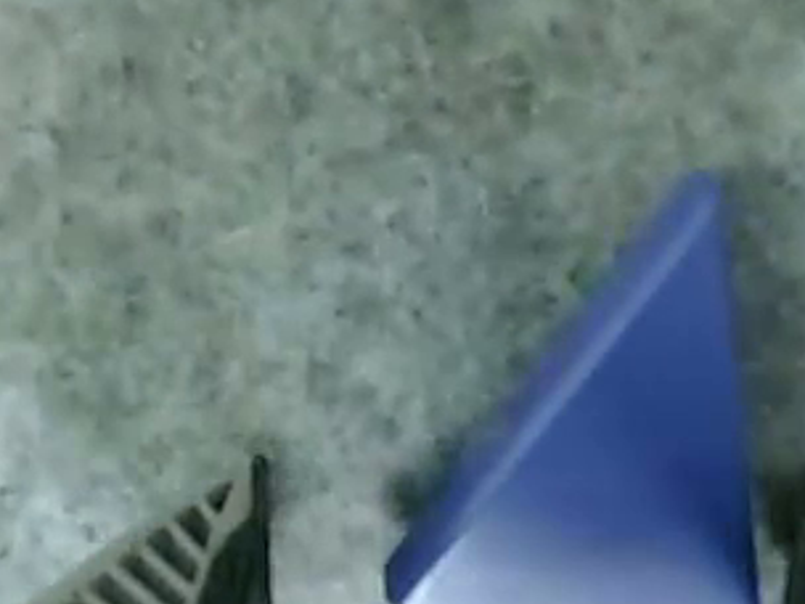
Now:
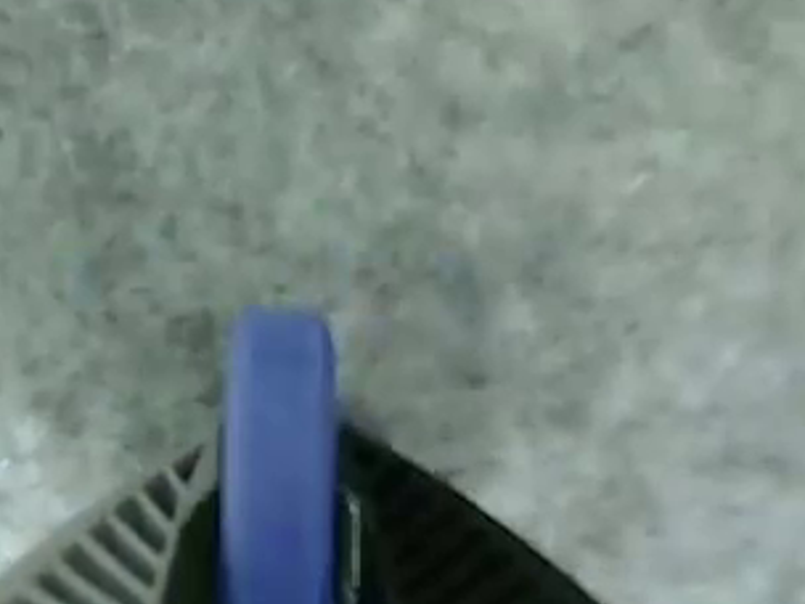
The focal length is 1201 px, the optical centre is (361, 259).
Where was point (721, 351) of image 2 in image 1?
out of view
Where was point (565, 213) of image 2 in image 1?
out of view
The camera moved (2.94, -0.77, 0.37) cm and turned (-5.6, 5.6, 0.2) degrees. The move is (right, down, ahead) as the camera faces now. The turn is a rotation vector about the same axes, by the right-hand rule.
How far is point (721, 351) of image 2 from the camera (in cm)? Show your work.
In image 1: out of view, so can't triangulate
Depth by eye ≈ 12.9 cm
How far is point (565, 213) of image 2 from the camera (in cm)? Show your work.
In image 1: out of view, so can't triangulate
Depth by eye ≈ 12.4 cm
